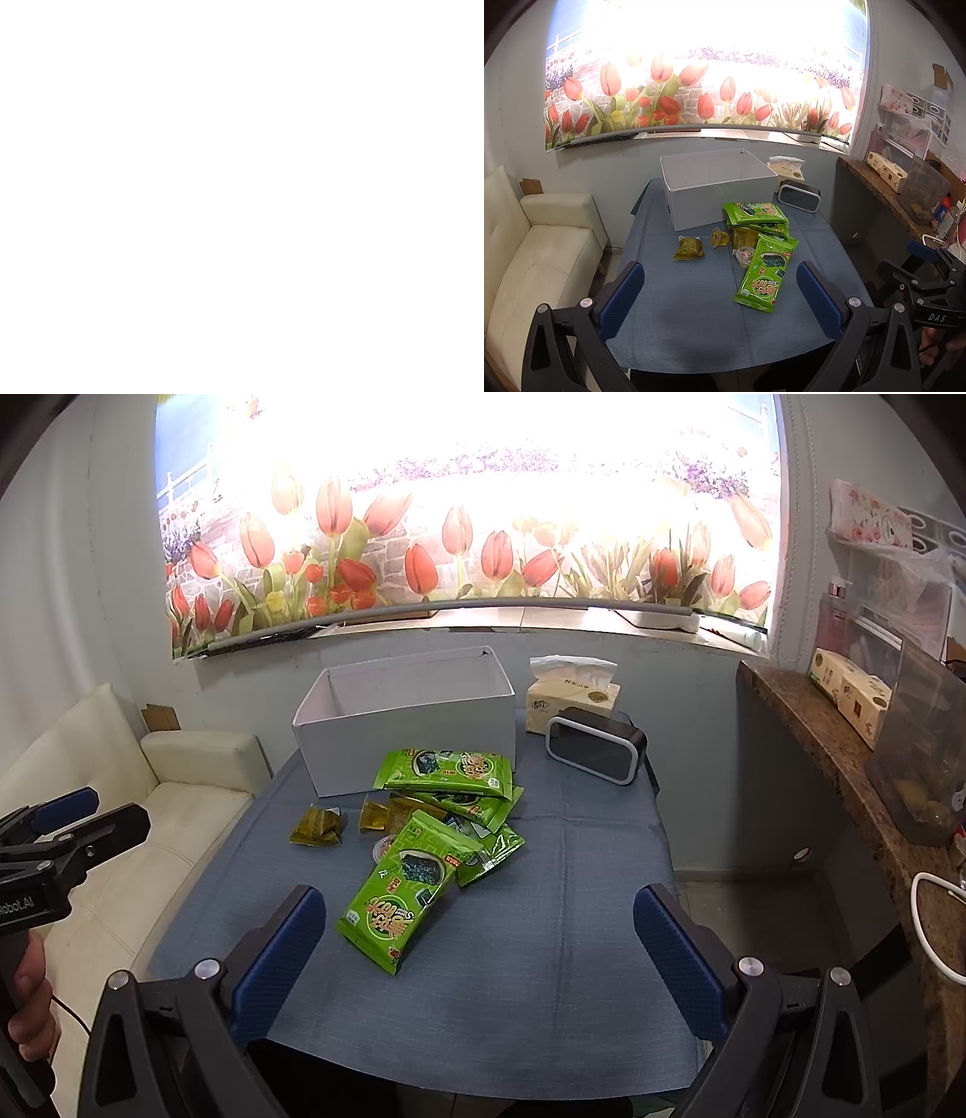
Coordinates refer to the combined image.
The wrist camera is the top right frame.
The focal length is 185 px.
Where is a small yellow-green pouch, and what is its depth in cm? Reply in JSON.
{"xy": [688, 249], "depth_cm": 37.3}
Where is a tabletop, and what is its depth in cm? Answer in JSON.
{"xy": [677, 313], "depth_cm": 27.9}
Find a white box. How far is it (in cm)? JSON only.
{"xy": [716, 187], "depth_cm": 42.1}
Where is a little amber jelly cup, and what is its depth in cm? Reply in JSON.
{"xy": [719, 237], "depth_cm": 39.5}
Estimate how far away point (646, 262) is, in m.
0.359
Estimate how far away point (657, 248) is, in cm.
39.3
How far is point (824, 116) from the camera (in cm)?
67.5
